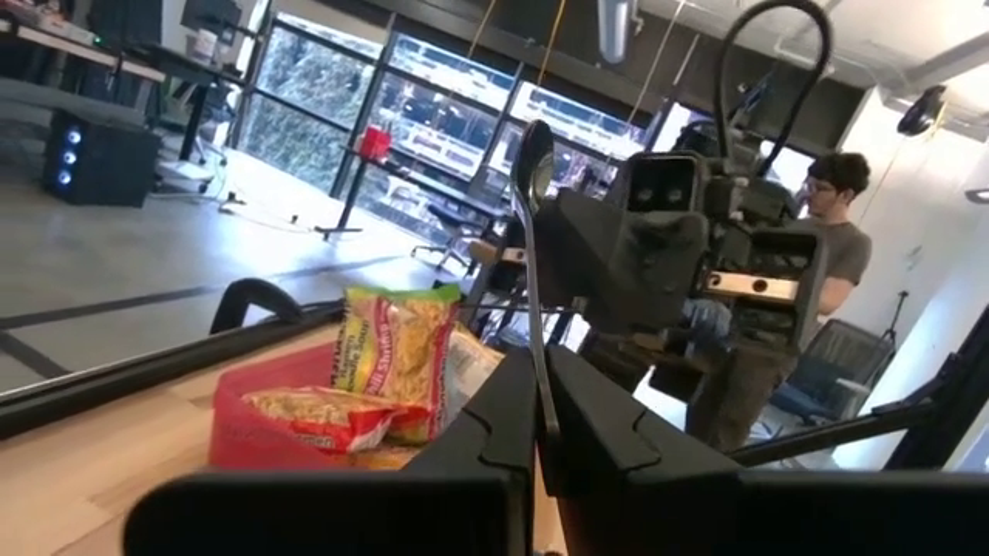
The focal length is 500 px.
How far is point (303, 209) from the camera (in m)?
4.494
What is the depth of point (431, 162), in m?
4.469
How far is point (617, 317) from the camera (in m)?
0.240
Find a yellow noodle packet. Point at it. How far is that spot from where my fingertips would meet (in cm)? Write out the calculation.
Where the fingertips would meet: pixel (544, 370), depth: about 11.0 cm
Yellow noodle packet: pixel (396, 326), depth: about 43.9 cm
Ahead = object depth - fingertip depth = 43.9 - 11.0 = 32.9 cm
Right of the fingertips: about -9.9 cm
Down from the fingertips: about 1.9 cm
Distance = sqrt(ahead^2 + right^2 + down^2) = sqrt(32.9^2 + (-9.9)^2 + 1.9^2) = 34.4 cm
